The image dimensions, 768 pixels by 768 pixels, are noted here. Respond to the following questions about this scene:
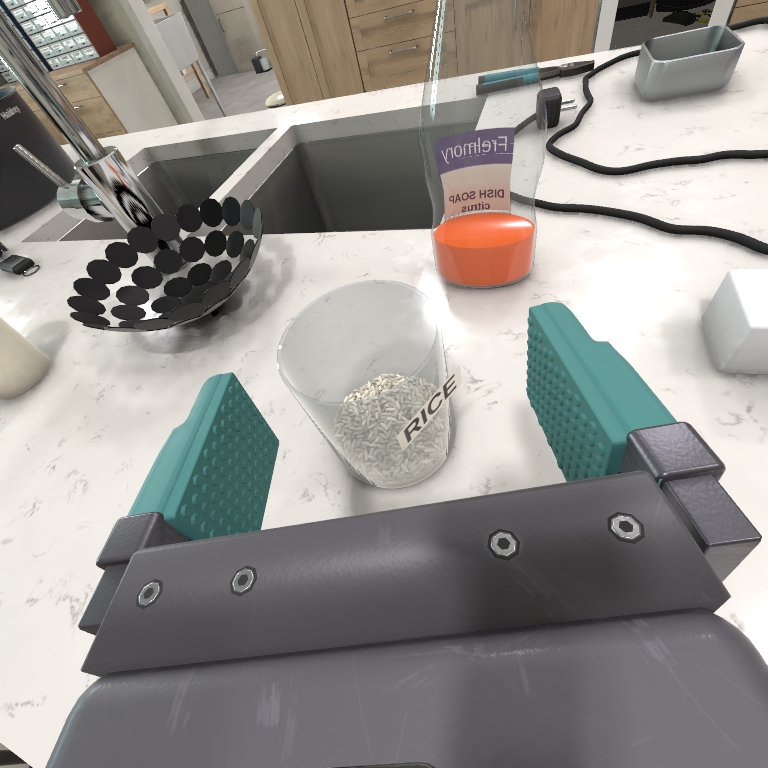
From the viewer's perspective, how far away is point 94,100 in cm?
306.5

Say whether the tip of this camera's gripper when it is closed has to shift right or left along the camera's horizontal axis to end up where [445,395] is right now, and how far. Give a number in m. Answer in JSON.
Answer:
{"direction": "right", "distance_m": 0.031}

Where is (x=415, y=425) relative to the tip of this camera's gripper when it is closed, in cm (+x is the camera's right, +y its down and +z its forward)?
(1.4, 2.0, 5.3)

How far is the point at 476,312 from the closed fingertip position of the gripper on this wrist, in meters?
0.211

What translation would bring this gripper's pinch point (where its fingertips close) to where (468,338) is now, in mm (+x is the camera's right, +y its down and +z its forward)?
(67, -36, 172)

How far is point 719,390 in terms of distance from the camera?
0.233 metres

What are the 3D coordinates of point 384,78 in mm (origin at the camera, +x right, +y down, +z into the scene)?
(3, -1896, 2355)

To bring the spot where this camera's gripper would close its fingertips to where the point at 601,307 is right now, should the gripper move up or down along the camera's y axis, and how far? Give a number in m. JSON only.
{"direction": "up", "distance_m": 0.059}

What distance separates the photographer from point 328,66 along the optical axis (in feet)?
7.874

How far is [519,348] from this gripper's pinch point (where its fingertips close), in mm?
187

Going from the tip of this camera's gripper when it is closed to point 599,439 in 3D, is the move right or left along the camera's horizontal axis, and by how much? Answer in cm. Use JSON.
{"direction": "right", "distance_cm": 4.5}

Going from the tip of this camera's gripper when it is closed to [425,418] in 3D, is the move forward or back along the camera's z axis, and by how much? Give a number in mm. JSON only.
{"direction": "forward", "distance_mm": 58}

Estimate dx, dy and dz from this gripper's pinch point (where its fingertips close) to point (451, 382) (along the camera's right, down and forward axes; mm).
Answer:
(34, -1, 62)

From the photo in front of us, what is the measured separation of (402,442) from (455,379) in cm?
4.3

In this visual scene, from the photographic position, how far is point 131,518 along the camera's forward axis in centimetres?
8.7

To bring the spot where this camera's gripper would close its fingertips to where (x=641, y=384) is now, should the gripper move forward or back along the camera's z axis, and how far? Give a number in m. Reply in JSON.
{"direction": "back", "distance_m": 0.049}

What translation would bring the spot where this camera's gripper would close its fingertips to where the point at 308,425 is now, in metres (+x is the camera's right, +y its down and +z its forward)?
(-0.058, 0.032, 0.157)

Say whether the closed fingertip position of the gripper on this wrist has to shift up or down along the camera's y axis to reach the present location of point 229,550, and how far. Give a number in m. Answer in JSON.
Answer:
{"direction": "down", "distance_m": 0.030}
